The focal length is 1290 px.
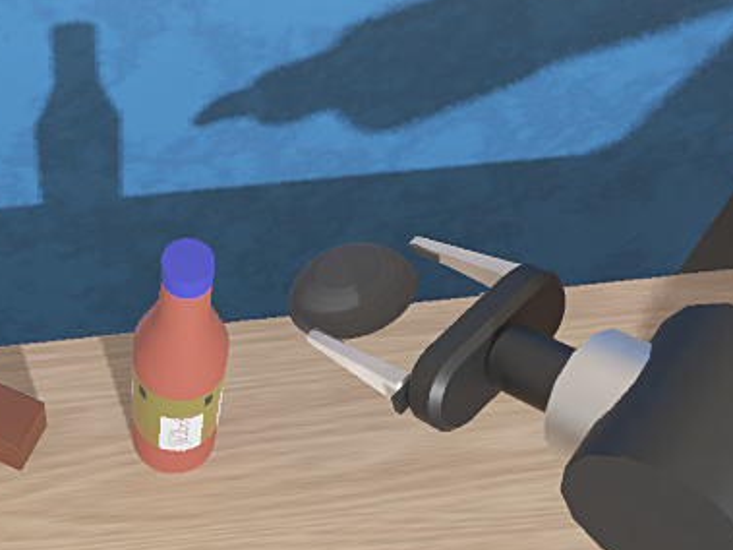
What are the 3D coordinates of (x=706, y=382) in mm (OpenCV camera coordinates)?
(165, 53, 653)

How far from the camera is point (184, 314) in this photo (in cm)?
73.8

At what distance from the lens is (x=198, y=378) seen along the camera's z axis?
2.560ft

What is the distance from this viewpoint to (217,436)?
91.5 centimetres

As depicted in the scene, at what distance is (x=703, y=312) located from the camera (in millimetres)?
691

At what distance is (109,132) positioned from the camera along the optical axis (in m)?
1.068

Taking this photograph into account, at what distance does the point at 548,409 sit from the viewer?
0.701 meters

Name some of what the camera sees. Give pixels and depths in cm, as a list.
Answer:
- bowl (352, 291): 82.4 cm
- cube (6, 427): 84.9 cm
- bottle (178, 365): 76.9 cm

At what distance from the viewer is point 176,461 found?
0.877m

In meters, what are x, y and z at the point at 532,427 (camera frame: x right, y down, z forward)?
(0.121, 0.112, 0.962)

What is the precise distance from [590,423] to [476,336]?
9.1cm

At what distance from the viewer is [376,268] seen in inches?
32.85
